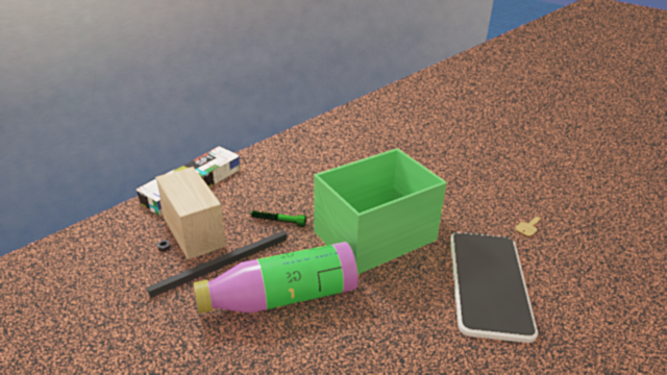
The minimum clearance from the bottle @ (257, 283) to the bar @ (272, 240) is 3.8 cm.
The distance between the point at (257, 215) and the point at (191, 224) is 9.8 cm.
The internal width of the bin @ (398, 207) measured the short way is 8.3 cm.
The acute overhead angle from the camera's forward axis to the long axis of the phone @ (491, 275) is 7 degrees.
